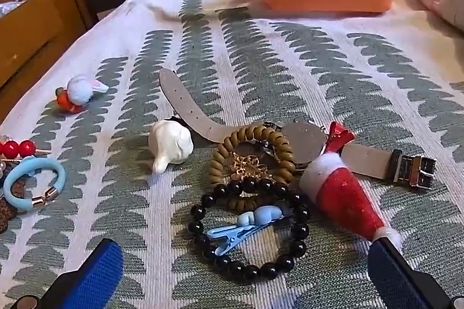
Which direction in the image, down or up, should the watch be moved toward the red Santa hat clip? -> down
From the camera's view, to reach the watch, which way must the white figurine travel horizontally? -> right
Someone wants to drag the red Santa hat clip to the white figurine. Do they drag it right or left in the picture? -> left
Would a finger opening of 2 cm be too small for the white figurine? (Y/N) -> Y
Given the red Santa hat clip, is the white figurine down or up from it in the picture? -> up
